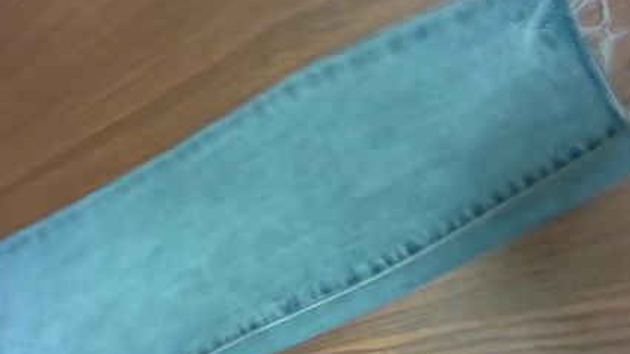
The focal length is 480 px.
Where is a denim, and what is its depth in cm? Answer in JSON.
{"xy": [446, 131], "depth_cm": 28.6}
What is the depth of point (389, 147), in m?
0.301
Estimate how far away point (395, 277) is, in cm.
31.3
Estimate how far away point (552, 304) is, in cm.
28.0
